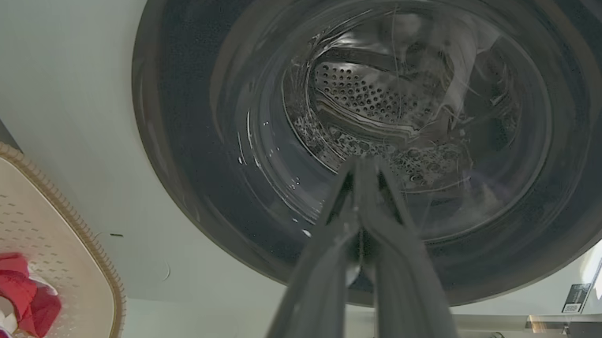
**How much greater is the camera distance to the spot at pixel (x=188, y=253) than to the spot at pixel (x=546, y=239)?**
18.3 cm

**Q: distance between the spot at pixel (x=281, y=18) and the spot at pixel (x=240, y=218)?**
25.1 cm

**Say the depth of the spot at pixel (x=173, y=40).**
36.0 cm

**Does the camera see the spot at pixel (x=240, y=218) from a shorter distance than the spot at pixel (x=406, y=101)? Return a boolean.**
false

**Range to the spot at pixel (x=457, y=161)?**
43.6 cm

**Is the spot at pixel (x=281, y=18) more distant from the camera than 73 cm? Return a boolean.**
false

**Next, the distance between the spot at pixel (x=173, y=40) and the spot at pixel (x=457, y=161).**
32.6 cm

**What's the spatial distance between the spot at pixel (x=188, y=253) and the spot at pixel (x=406, y=101)?**
38.0 cm

